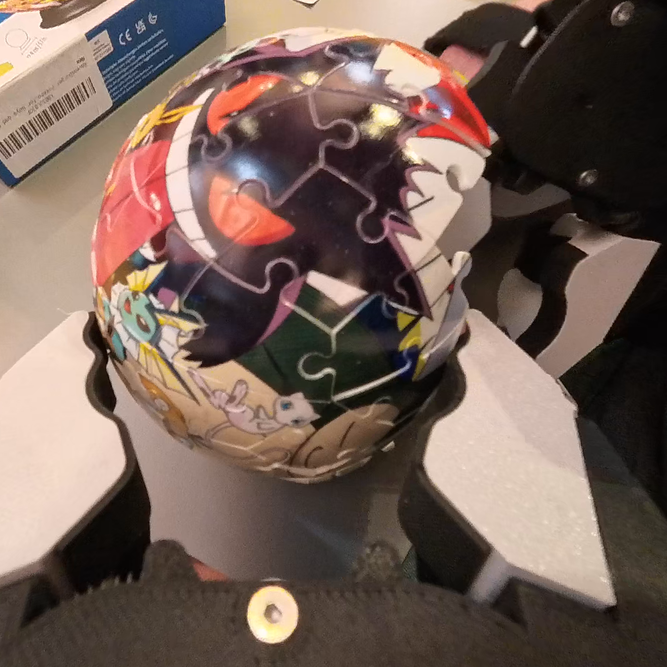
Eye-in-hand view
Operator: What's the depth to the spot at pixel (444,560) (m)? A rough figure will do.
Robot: 0.07
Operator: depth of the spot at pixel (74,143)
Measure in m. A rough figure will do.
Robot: 0.23
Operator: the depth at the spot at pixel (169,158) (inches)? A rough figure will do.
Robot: 3
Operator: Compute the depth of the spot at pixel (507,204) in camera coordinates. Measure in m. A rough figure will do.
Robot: 0.17
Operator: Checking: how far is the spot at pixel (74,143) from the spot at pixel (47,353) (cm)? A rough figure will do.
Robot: 21
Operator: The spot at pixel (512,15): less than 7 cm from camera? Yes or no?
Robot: No
